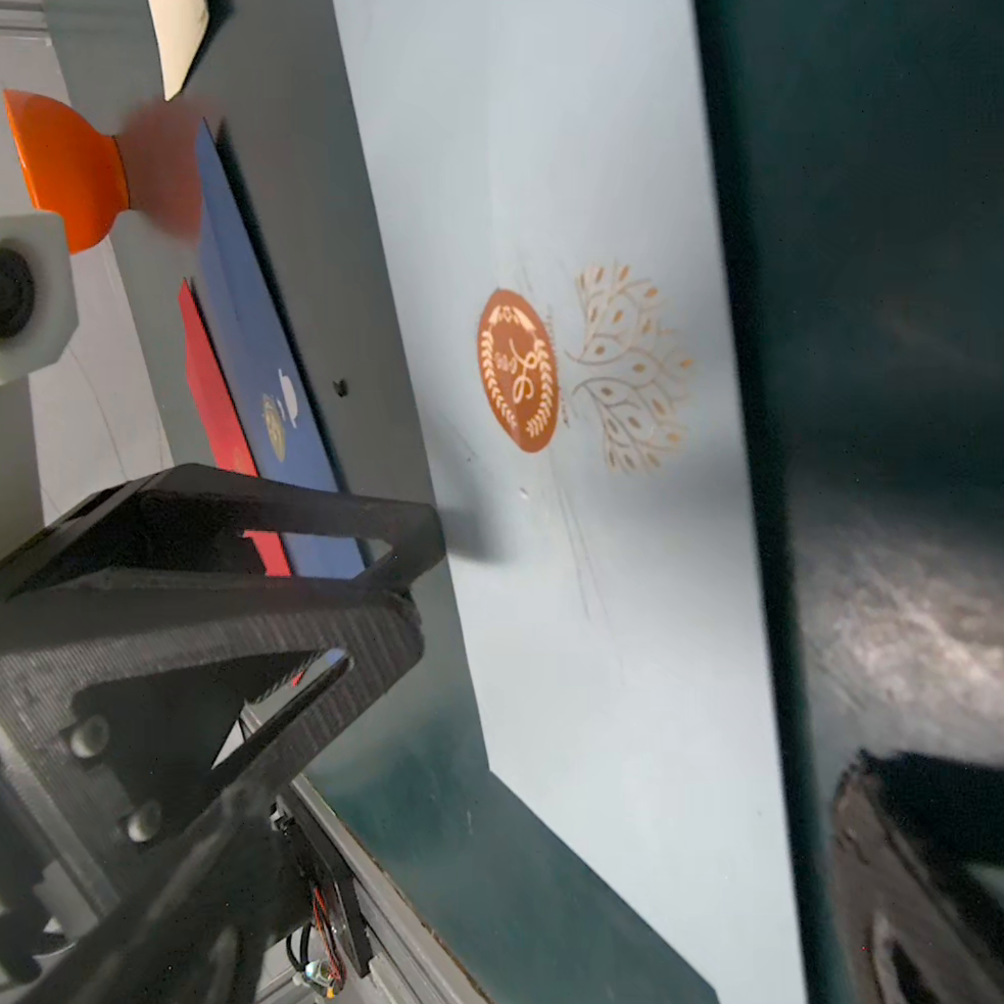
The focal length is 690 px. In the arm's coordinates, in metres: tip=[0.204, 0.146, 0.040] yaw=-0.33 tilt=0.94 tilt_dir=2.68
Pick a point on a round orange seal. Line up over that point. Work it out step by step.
Round orange seal: pixel (514, 340)
Spot straight below the gripper: (716, 717)
Error right in the picture: about -0.054 m
Error up in the picture: about 0.050 m
Picture right, in the arm's axes = (cos(yaw), sin(yaw)) = (cos(-0.33), sin(-0.33)) = (0.946, -0.324)
Picture up, in the arm's axes = (-sin(yaw), cos(yaw)) = (0.324, 0.946)
Move = error right * picture right + error up * picture up = -0.054 * (0.946, -0.324) + 0.050 * (0.324, 0.946) = (-0.035, 0.065) m
Goal = tip + move = (0.204, 0.146) + (-0.035, 0.065) = (0.169, 0.211) m
Length of the move = sqrt((-0.035)^2 + 0.065^2) = 0.074 m
Already lined up (within 0.02 m)? 0.074 >= 0.02, so no
